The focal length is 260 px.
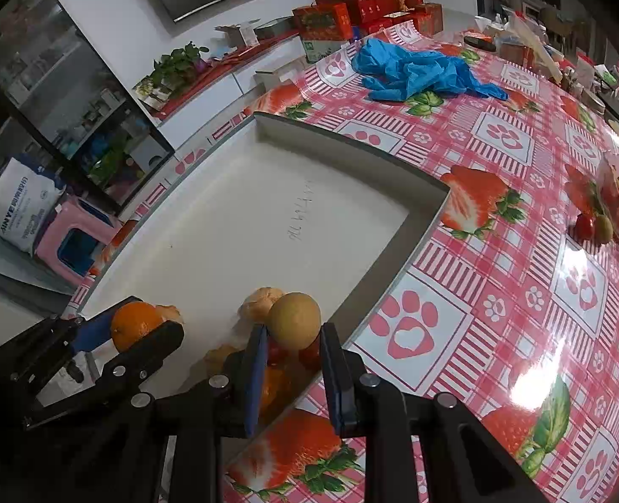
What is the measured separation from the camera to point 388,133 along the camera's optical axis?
24.2 cm

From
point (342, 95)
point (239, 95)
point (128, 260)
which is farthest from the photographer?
point (239, 95)

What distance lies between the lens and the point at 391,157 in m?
0.179

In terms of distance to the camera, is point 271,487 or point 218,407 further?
point 271,487

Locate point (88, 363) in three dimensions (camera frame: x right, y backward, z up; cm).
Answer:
(-19.5, -15.2, -9.7)

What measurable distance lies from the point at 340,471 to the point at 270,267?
0.501 ft

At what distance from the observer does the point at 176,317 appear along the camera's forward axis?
169mm

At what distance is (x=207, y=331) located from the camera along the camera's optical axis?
0.180 meters

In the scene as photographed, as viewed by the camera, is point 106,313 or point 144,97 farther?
point 144,97

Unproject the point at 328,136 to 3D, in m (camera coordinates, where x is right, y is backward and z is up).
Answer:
(0.017, -0.207, 0.099)

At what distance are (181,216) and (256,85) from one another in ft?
5.134

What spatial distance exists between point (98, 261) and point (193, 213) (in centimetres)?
12.0

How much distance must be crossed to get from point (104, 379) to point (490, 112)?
16.70 inches

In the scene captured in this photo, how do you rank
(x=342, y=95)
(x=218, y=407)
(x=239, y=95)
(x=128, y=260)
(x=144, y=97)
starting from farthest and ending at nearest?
(x=239, y=95), (x=144, y=97), (x=342, y=95), (x=128, y=260), (x=218, y=407)

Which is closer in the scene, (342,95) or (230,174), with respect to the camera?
(230,174)

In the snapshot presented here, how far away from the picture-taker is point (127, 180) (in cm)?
114.0

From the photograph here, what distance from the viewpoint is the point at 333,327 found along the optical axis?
11.3 cm

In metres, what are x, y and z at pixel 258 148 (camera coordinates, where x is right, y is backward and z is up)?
(-0.054, -0.264, 0.112)

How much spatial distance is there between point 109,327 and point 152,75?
162.2 cm

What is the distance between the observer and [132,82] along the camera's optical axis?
1.002 meters

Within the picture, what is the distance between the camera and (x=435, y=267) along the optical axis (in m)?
0.168

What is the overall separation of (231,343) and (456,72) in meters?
0.406

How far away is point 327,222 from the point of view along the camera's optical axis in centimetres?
20.0
